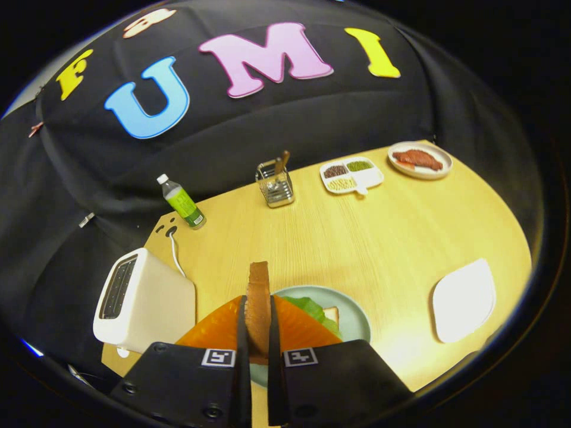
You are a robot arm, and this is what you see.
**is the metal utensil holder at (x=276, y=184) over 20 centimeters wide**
No

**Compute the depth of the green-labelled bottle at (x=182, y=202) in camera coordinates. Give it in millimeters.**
540 millimeters or so.

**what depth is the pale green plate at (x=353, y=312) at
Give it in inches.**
The depth is 8.9 inches.

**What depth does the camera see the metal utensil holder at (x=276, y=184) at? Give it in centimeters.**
Somewhere near 46.4 centimeters.

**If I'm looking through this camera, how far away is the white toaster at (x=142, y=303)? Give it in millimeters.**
212 millimeters or so.

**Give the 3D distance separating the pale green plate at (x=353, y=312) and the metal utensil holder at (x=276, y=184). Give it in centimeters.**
Roughly 35.9 centimeters in a straight line.

